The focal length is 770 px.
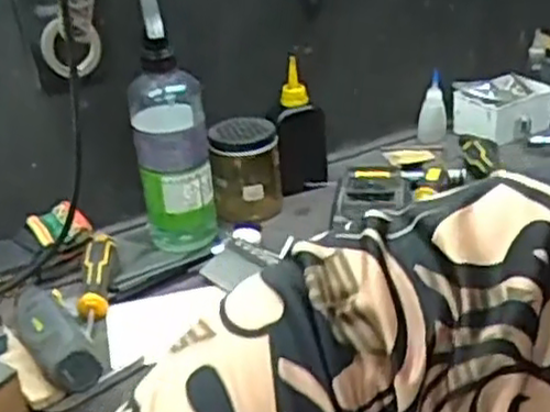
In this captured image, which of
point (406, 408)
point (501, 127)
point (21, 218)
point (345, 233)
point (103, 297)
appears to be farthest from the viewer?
point (501, 127)

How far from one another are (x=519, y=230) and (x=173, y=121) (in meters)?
0.517

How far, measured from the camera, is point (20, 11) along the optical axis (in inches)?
27.26

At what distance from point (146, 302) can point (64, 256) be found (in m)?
0.105

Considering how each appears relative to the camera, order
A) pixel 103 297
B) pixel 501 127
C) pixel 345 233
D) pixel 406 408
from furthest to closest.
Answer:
pixel 501 127, pixel 103 297, pixel 345 233, pixel 406 408

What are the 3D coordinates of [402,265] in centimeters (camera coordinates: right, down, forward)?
(4.2, 2.0, 25.2)

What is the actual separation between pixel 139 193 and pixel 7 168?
0.410ft

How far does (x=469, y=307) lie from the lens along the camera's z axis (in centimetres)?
23.1

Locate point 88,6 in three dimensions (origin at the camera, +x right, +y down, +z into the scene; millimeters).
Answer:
(-157, -168, 667)

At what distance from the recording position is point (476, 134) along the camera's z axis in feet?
2.942

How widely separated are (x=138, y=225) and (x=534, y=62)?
1.689 ft

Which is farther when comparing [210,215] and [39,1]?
[210,215]

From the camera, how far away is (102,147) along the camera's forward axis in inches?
29.33

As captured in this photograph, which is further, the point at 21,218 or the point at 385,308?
the point at 21,218

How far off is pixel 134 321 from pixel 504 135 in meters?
0.483

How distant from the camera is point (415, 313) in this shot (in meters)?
0.244

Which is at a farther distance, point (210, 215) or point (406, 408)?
point (210, 215)

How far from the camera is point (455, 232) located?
0.813 feet

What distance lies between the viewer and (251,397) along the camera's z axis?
0.790ft

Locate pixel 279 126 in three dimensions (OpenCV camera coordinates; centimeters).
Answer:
(0.5, -8.2, 80.9)

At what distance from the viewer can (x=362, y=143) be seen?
2.965 ft

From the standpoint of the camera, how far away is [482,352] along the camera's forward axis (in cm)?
22.5

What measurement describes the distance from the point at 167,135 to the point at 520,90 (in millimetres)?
456
